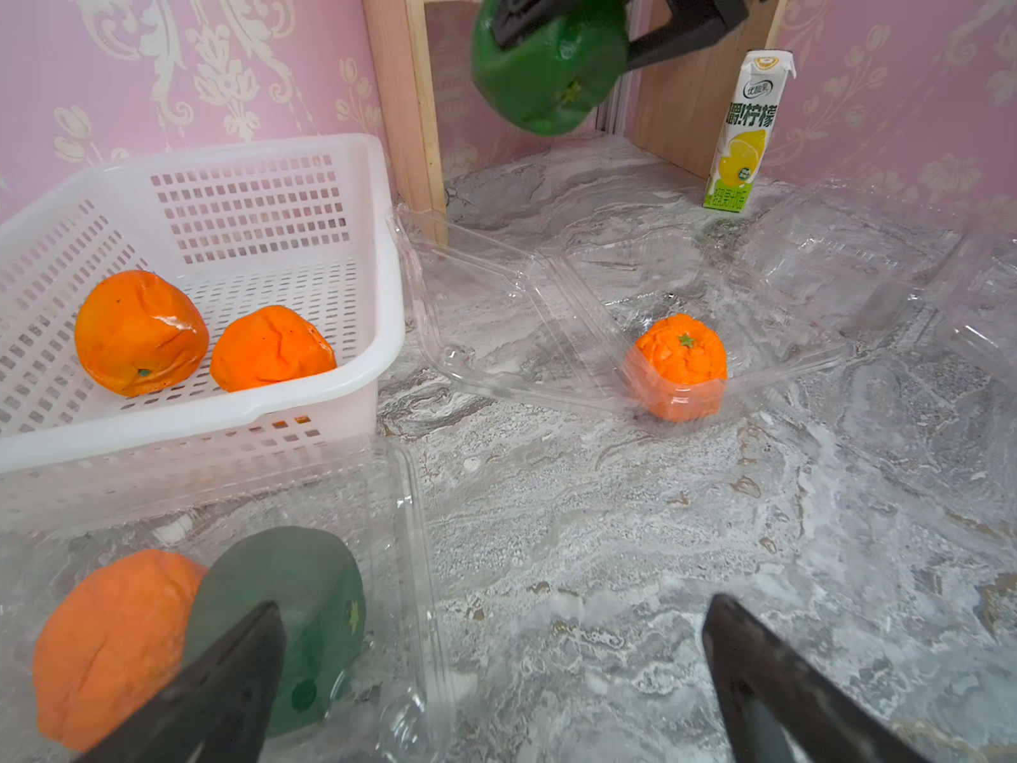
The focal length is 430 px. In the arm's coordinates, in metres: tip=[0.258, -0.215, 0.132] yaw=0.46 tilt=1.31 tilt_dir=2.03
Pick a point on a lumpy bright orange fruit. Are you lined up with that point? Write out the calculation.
Lumpy bright orange fruit: at (102, 646)
Spot straight below the gripper: (502, 741)
Error right in the picture: about -0.145 m
Error up in the picture: about 0.017 m
Picture right, in the arm's axes = (cos(yaw), sin(yaw)) = (cos(0.46), sin(0.46)) = (0.896, 0.444)
Picture up, in the arm's axes = (-sin(yaw), cos(yaw)) = (-0.444, 0.896)
Move = error right * picture right + error up * picture up = -0.145 * (0.896, 0.444) + 0.017 * (-0.444, 0.896) = (-0.137, -0.049) m
New position = tip + move = (0.258, -0.215) + (-0.137, -0.049) = (0.121, -0.264) m
Length of the move = sqrt((-0.137)^2 + (-0.049)^2) = 0.145 m
Lined up (within 0.02 m)? 0.145 >= 0.02, so no
